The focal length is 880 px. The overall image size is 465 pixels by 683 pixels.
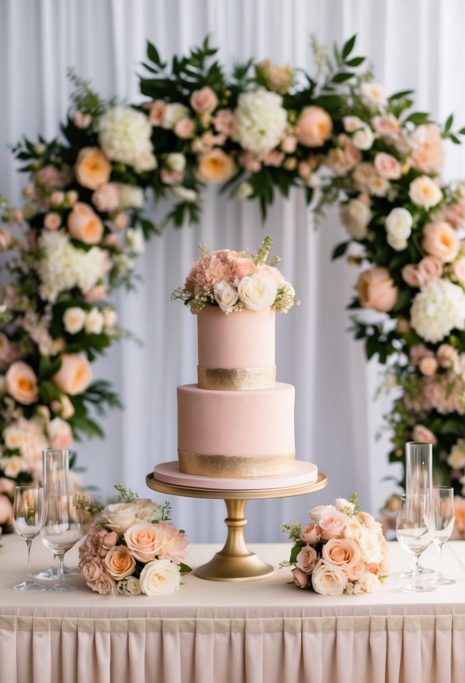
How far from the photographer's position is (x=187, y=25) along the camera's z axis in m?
4.16

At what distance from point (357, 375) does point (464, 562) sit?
1.72m

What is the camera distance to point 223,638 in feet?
7.06

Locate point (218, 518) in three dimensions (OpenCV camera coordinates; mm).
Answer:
(-66, 862, 4271)

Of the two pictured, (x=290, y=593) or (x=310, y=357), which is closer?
(x=290, y=593)

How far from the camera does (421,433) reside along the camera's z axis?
3.66 m

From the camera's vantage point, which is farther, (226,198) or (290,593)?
(226,198)

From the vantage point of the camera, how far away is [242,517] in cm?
251

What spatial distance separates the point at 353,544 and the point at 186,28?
9.30 ft

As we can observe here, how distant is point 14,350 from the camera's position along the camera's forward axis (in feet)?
12.4

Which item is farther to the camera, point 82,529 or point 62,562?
point 82,529

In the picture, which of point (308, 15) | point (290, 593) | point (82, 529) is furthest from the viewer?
point (308, 15)

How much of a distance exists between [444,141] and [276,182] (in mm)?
877

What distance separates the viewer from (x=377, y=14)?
164 inches

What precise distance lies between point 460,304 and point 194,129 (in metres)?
1.32

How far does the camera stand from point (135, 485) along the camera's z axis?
4288 millimetres

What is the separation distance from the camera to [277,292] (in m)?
2.42

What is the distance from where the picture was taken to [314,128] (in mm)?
3650

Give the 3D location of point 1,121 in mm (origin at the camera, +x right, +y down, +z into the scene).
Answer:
(-1111, -1057, 4219)

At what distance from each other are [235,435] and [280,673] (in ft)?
2.00

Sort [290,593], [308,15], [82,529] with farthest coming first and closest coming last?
[308,15] → [82,529] → [290,593]

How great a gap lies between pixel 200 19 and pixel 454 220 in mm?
1571

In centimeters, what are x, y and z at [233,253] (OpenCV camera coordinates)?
(0, -25, 246)
